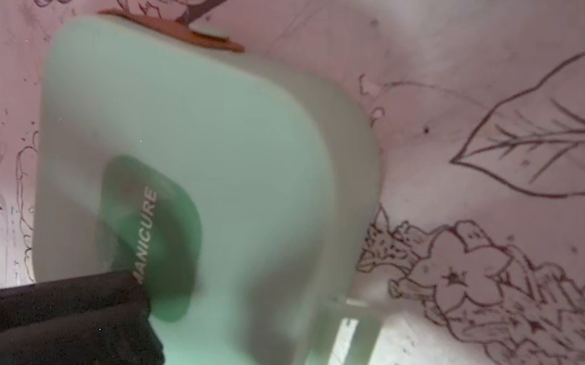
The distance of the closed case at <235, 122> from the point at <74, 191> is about 0.069m.
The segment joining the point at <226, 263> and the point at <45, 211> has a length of 0.078m.
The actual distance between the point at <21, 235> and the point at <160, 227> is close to 0.136m.
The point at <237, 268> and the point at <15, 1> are 0.160m apart.
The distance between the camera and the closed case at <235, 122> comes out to 0.099m.
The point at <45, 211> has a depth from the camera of 0.145m.
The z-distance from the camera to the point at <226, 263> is 0.108m.
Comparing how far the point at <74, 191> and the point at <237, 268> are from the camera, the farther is the point at <74, 191>.
